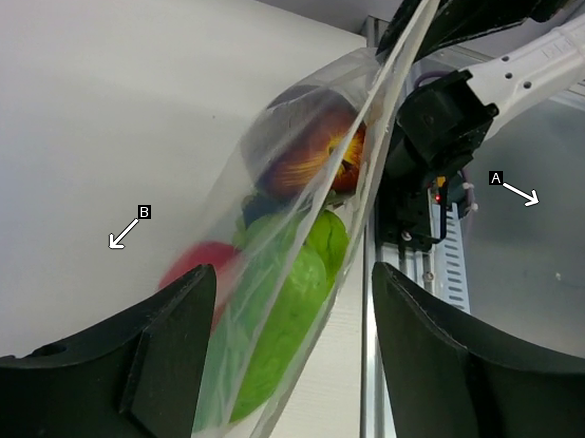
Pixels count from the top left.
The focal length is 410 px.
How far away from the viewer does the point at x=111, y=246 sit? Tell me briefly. About 38.5 cm from the camera.
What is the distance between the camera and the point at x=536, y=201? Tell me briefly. 59.3 cm, roughly.
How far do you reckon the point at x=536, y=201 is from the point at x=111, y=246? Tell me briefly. I'd say 56.6 cm.
